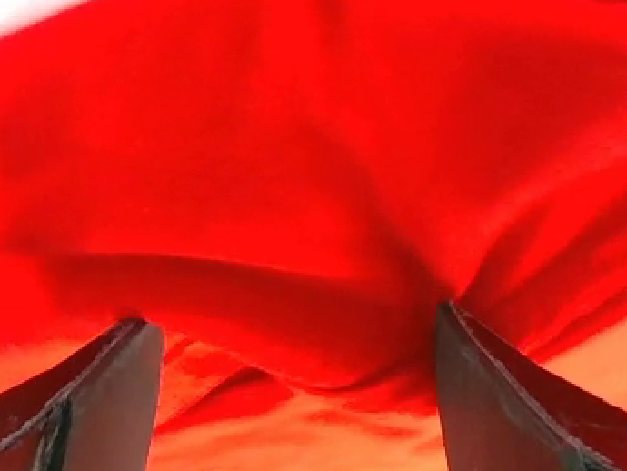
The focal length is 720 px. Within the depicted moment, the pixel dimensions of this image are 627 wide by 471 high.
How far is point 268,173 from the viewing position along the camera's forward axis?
0.404ft

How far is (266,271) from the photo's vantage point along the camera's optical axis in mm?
137

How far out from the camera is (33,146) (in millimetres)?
117

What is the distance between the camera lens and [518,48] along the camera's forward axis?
11.1 cm

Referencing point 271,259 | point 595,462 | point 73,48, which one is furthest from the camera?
point 271,259

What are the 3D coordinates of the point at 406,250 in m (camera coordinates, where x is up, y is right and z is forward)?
(-0.003, 0.017, 0.135)

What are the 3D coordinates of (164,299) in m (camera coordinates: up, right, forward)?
(-0.012, -0.029, 0.137)

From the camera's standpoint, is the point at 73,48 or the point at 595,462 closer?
the point at 595,462

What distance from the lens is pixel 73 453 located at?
92 mm

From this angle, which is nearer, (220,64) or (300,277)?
(220,64)

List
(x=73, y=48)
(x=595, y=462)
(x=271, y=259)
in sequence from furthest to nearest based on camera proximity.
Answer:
(x=271, y=259)
(x=73, y=48)
(x=595, y=462)

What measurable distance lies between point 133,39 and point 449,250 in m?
0.067

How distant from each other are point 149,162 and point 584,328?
95 millimetres

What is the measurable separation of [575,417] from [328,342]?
64mm

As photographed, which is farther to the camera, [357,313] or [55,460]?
[357,313]

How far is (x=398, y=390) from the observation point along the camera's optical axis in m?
0.155

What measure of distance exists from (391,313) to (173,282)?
1.72 inches

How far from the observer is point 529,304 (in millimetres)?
143

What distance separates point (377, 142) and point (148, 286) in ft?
0.168

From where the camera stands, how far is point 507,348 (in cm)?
11.7

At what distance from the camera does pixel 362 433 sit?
0.566 feet

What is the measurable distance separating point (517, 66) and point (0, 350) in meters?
0.113

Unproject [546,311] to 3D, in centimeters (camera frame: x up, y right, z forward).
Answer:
(-1.5, 4.6, 14.3)
